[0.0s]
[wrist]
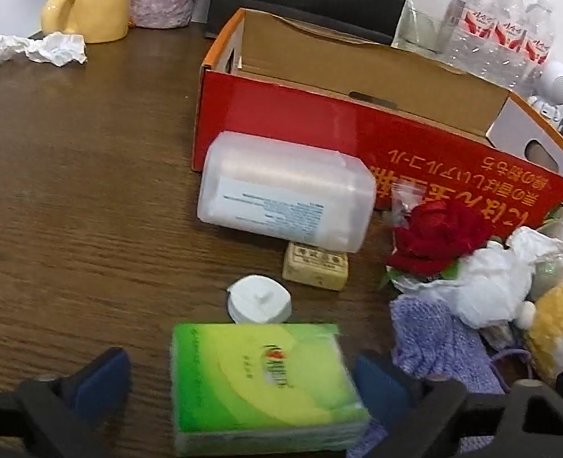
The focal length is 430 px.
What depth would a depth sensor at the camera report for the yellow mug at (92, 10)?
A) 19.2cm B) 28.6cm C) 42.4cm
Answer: C
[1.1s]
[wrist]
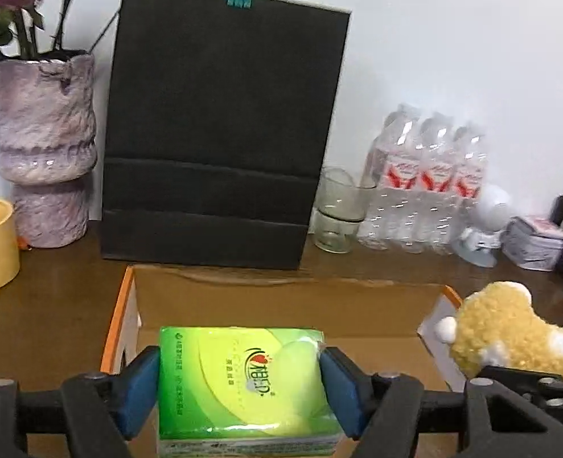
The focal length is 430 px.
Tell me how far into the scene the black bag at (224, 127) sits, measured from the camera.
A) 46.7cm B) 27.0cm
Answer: A
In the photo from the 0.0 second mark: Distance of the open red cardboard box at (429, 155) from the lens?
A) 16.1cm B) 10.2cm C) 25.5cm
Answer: C
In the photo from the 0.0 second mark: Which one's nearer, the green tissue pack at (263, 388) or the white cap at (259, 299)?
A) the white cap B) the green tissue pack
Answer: B
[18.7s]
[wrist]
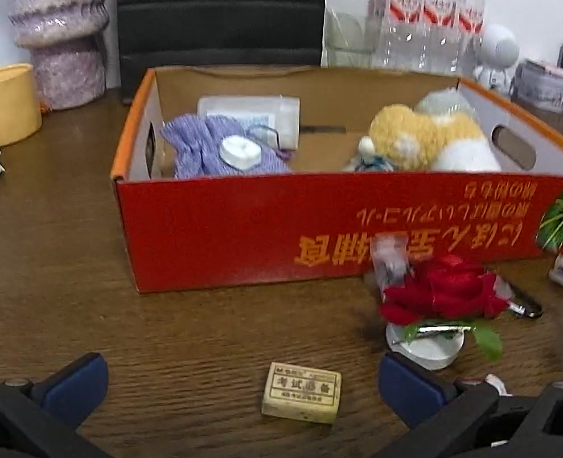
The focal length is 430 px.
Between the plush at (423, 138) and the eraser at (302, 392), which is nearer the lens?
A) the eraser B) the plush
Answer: A
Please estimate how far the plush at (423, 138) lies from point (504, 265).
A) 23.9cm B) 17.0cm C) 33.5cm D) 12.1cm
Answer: D
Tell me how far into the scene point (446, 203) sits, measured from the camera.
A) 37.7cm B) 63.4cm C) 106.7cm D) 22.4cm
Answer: D
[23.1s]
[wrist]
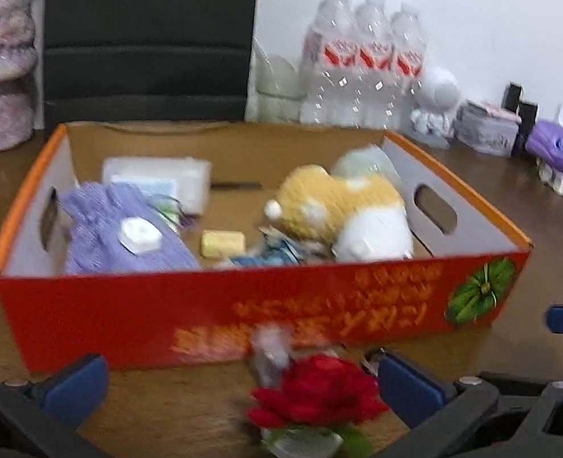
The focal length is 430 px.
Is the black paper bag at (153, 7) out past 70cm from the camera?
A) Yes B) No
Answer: B
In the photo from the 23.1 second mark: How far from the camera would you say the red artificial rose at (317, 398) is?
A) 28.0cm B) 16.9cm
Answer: B
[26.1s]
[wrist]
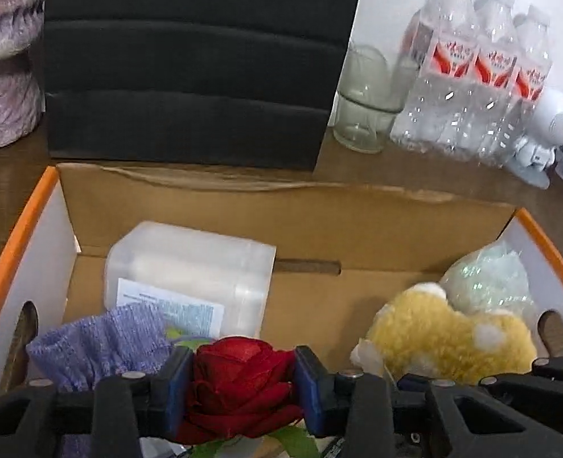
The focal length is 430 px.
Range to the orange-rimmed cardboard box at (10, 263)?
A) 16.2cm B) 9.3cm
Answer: A
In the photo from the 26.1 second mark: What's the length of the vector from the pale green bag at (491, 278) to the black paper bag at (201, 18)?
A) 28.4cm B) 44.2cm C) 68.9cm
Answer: A
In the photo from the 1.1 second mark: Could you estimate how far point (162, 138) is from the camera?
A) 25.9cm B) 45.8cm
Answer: B
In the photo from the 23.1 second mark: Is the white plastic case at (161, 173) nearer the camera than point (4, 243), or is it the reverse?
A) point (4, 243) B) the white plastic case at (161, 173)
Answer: A
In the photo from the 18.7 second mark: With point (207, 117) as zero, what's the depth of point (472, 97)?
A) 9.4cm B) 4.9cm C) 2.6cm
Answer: A
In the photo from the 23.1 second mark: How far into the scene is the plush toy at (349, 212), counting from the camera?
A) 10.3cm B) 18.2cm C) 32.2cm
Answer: C
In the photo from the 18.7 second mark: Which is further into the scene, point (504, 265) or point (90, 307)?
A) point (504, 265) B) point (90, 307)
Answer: A
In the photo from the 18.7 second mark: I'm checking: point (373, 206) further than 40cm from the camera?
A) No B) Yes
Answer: A
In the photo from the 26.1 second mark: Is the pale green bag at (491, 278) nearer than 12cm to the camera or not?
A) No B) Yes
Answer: A
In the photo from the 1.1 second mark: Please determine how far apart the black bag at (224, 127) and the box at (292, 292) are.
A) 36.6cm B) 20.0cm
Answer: B
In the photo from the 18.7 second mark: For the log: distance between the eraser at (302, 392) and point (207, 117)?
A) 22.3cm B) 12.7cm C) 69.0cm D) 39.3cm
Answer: A
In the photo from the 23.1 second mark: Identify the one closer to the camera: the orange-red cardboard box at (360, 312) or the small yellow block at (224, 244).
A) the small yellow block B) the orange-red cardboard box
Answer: B
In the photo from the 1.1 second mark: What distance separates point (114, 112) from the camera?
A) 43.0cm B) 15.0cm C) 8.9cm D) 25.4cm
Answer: A
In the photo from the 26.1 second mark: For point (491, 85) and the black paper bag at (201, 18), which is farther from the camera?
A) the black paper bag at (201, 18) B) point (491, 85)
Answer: B
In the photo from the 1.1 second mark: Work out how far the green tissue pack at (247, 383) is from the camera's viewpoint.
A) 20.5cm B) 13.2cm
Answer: B
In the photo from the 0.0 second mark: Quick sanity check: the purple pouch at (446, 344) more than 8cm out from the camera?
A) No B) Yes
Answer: B
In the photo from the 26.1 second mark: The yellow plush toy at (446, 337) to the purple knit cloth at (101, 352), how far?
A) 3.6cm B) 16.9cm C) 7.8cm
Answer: B
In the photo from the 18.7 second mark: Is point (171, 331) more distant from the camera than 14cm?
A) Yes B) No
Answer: A
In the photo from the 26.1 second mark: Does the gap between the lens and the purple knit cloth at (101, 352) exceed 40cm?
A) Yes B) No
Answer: B
